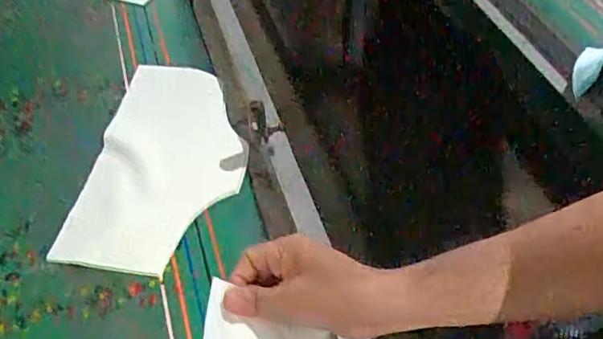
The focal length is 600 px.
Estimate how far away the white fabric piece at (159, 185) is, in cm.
74.7
